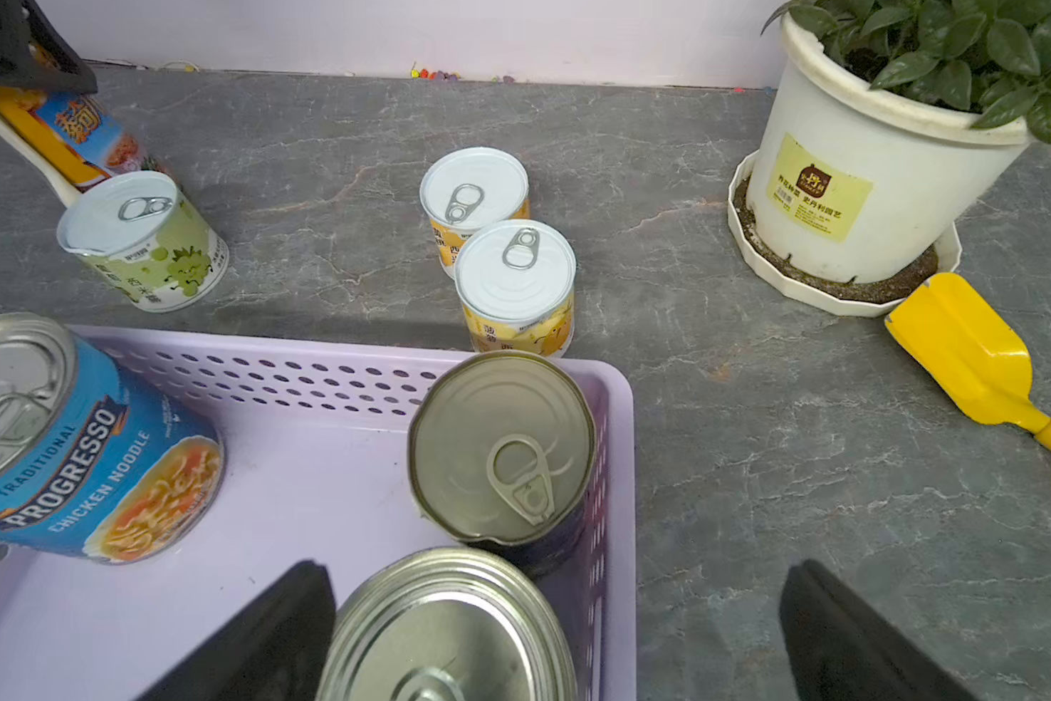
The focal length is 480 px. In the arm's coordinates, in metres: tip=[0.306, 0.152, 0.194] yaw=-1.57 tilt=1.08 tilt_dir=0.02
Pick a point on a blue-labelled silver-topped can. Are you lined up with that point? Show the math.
Blue-labelled silver-topped can: pixel (503, 430)
Where the gripper would land, going straight down: (560, 626)
Offset right in the picture ≈ -0.023 m
Offset up in the picture ≈ 0.063 m
Picture right, in the arm's axes = (cos(yaw), sin(yaw)) = (cos(-1.57), sin(-1.57)) = (0.001, -1.000)
Picture up, in the arm's axes = (-sin(yaw), cos(yaw)) = (1.000, 0.001)
Move = offset right * picture right + offset up * picture up = -0.023 * (0.001, -1.000) + 0.063 * (1.000, 0.001) = (0.063, 0.023) m
Goal = tip + move = (0.306, 0.152) + (0.063, 0.023) = (0.369, 0.175) m
Distance to move = sqrt(0.063^2 + 0.023^2) = 0.067 m
Lined up (within 0.02 m)? 0.067 >= 0.02, so no
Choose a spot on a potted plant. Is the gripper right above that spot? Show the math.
Potted plant: pixel (968, 26)
Where the gripper would land, going straight down: (560, 626)
Offset right in the picture ≈ 0.177 m
Offset up in the picture ≈ 0.204 m
Picture right, in the arm's axes = (cos(yaw), sin(yaw)) = (cos(-1.57), sin(-1.57)) = (0.001, -1.000)
Picture up, in the arm's axes = (-sin(yaw), cos(yaw)) = (1.000, 0.001)
Move = offset right * picture right + offset up * picture up = 0.177 * (0.001, -1.000) + 0.204 * (1.000, 0.001) = (0.204, -0.177) m
Goal = tip + move = (0.306, 0.152) + (0.204, -0.177) = (0.510, -0.025) m
Distance to move = sqrt(0.204^2 + (-0.177)^2) = 0.270 m
Lined up (within 0.02 m)? 0.270 >= 0.02, so no
